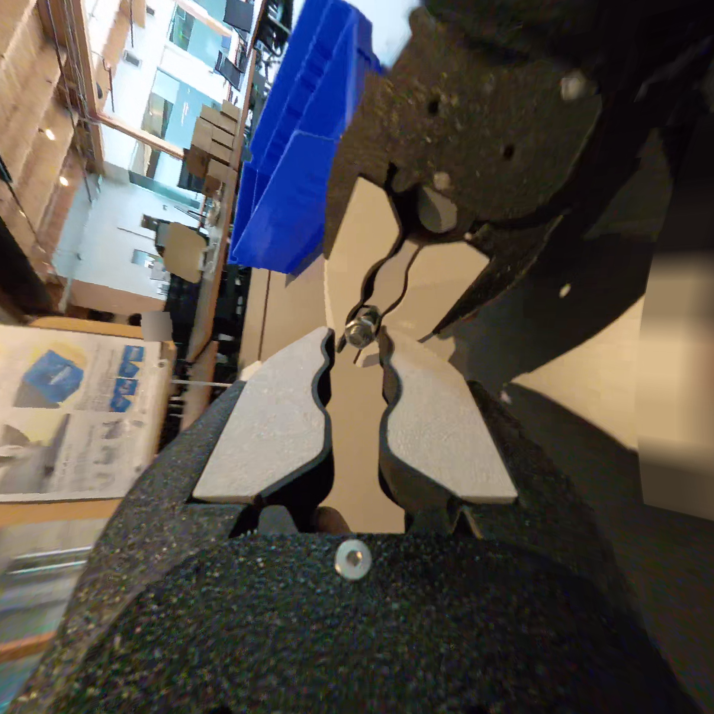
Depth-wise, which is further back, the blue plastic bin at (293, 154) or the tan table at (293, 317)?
the tan table
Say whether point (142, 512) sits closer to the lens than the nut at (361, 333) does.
yes
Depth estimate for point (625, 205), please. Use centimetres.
Its depth is about 14.3 cm.
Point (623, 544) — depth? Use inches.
4.9 in.
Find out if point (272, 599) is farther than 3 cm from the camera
yes
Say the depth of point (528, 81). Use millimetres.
Its depth is about 92 mm.
